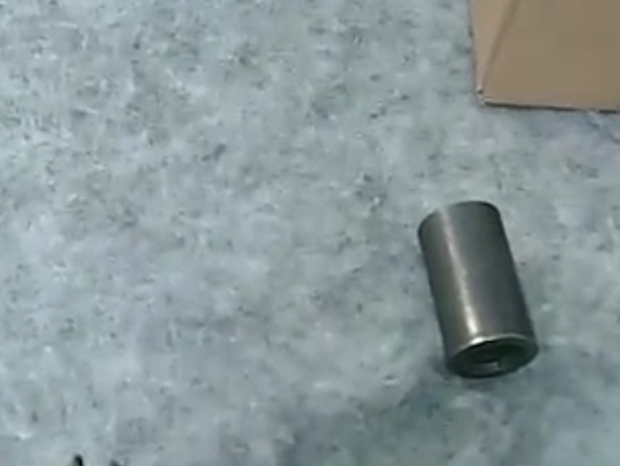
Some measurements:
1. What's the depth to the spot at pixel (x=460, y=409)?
0.170 m.
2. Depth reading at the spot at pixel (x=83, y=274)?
0.174 m.
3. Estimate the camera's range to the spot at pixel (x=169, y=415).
0.162 m.
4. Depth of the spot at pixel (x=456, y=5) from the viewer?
0.212 m.
